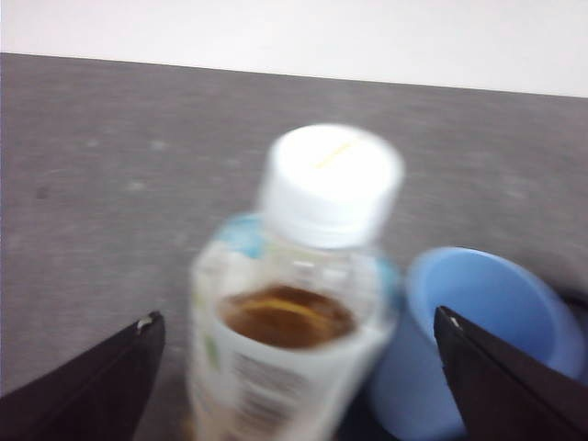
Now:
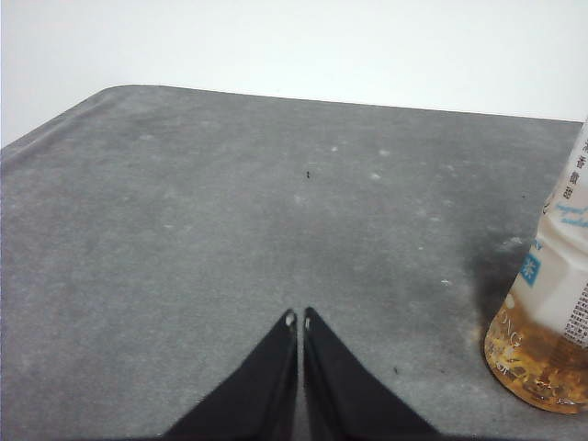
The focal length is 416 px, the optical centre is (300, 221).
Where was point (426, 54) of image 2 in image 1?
[215, 14]
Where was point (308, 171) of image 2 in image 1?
[47, 191]
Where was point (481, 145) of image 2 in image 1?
[277, 129]
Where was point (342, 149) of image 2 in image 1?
[105, 147]
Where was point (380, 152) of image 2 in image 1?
[155, 148]
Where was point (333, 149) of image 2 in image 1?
[94, 148]
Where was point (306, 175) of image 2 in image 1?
[43, 197]
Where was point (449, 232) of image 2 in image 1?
hidden
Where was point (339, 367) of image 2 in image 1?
on the gripper
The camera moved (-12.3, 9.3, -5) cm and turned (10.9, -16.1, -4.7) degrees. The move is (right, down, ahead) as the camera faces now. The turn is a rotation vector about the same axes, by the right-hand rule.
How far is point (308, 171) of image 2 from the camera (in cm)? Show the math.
Same point in image 1: (47, 191)
Lens distortion: small
Corrected for the turn = (47, 191) rotated by (-10.9, 16.1, 4.7) degrees = (187, 256)
Disparity in x = 187 - 308 = -121 px
Pixels from centre = 187 - 300 = -113 px
Depth = (focal length · move right - pixels from centre · move ahead) / disparity = (416 · (-12.3) - (-113) · (-5)) / (-121) = (-5116.8 - 565) / (-121) = -5681.8 / (-121) = 47.0 cm
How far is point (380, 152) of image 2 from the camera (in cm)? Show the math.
Same point in image 1: (155, 148)
Lens distortion: small
Corrected for the turn = (155, 148) rotated by (-10.9, 16.1, 4.7) degrees = (282, 224)
Disparity in x = 282 - 380 = -98 px
Pixels from centre = 282 - 300 = -18 px
Depth = (focal length · move right - pixels from centre · move ahead) / disparity = (416 · (-12.3) - (-18) · (-5)) / (-98) = (-5116.8 - 90) / (-98) = -5206.8 / (-98) = 53.1 cm
